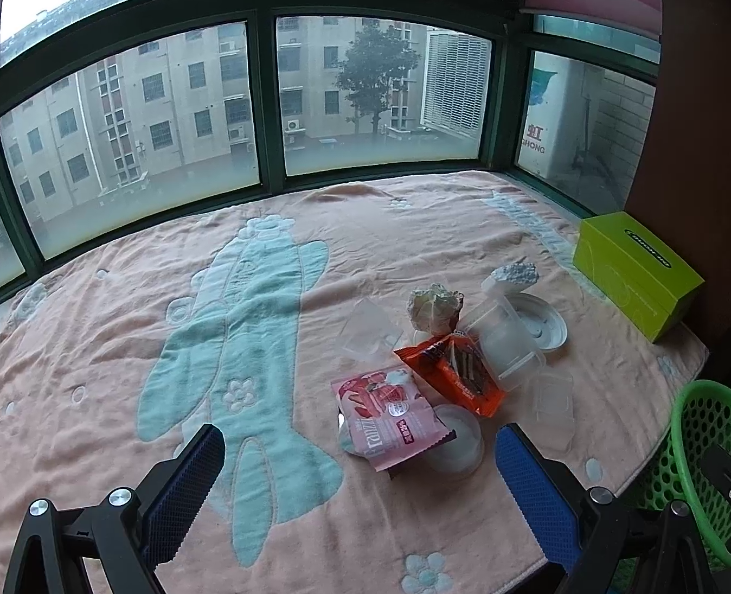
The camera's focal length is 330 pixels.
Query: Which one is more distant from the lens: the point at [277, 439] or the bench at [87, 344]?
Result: bench at [87, 344]
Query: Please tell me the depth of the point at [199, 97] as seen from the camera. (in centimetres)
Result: 51.2
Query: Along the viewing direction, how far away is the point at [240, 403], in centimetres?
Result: 29.2
